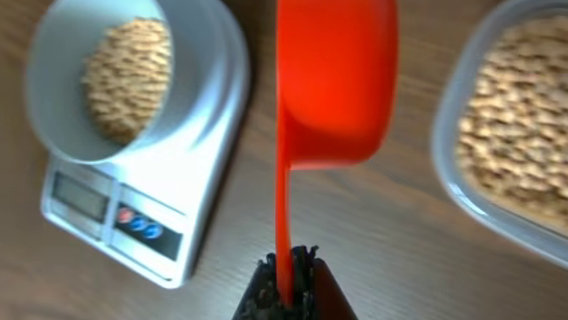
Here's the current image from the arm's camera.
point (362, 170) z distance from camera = 29 centimetres
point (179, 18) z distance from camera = 29 centimetres
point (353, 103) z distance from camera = 10 centimetres
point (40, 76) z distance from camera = 29 centimetres
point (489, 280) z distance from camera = 26 centimetres
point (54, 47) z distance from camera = 30 centimetres
